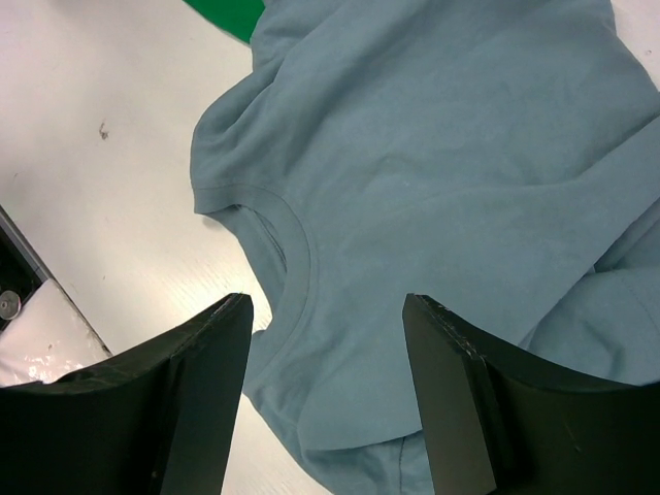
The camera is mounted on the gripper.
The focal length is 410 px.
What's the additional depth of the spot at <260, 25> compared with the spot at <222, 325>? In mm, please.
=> Estimated 223 mm.
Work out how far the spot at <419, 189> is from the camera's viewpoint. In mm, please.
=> 285 mm.
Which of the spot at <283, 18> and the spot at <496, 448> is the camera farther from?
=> The spot at <283, 18> is further.
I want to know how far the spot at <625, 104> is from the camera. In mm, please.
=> Roughly 231 mm from the viewpoint.
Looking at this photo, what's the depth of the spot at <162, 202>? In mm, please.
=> The camera is 381 mm from the spot at <162, 202>.
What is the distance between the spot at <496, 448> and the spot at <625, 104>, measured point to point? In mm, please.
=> Just about 245 mm.
